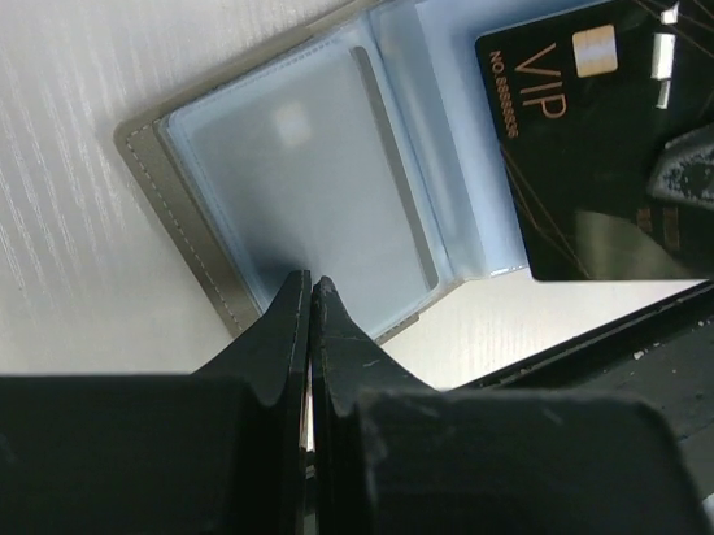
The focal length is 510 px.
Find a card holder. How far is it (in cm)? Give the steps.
Pixel: (343, 161)
Edge pixels: (372, 6), (509, 268)
Span in the image = sqrt((509 - 372)^2 + (268 - 6)^2) = 296 px
True span: about 9.2 cm
Depth = focal length * true span / span in the image = 510 * 9.2 / 296 = 15.9 cm
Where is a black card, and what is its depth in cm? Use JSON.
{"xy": [600, 90], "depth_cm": 12.6}
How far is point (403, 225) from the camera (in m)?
0.163
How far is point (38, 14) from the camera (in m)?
0.115
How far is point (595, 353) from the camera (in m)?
0.229
